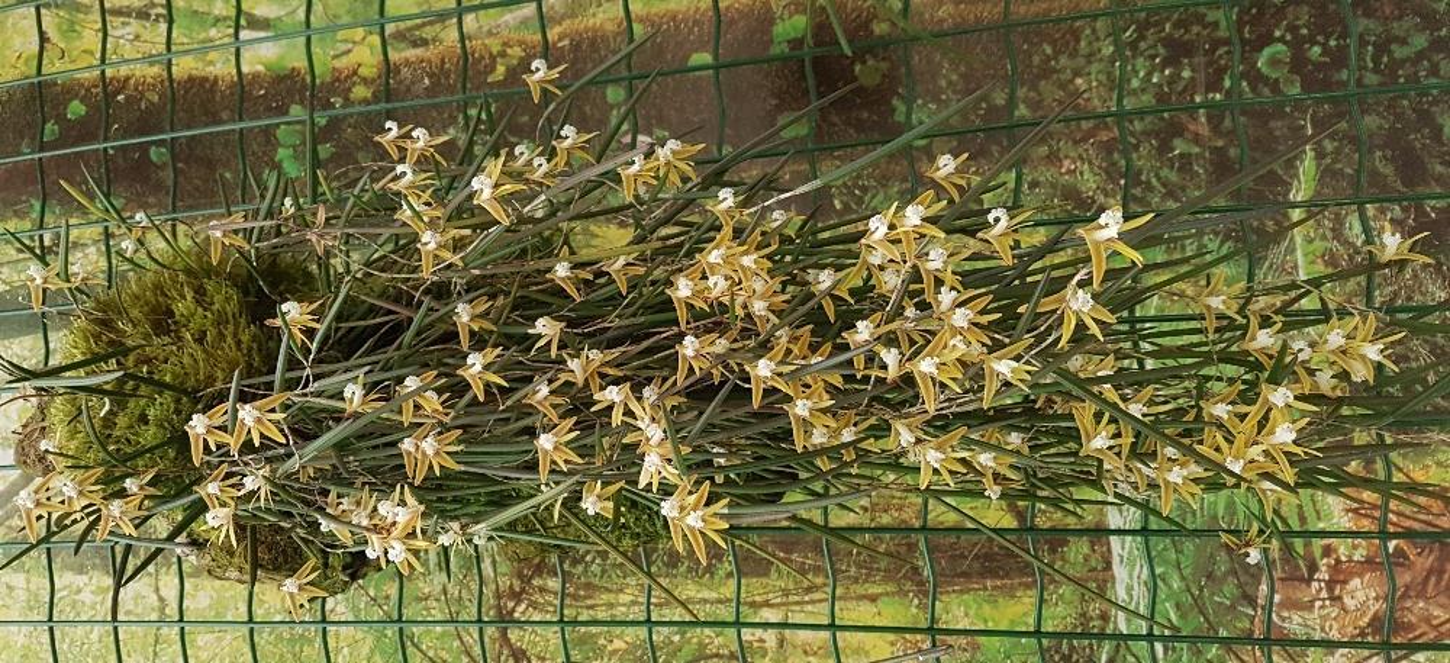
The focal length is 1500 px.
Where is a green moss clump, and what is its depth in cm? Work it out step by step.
Pixel: (163, 351)
Edge pixels: (64, 453), (247, 276)
Span in the image = sqrt((247 - 64)^2 + (453 - 276)^2) = 255 px
Physical span ≈ 11.0 cm
Depth = focal length * physical span / span in the image = 1500 * 11.0 / 255 = 64.7 cm
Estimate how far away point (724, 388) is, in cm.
59.5
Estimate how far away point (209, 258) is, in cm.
66.0
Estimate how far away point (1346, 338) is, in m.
0.58
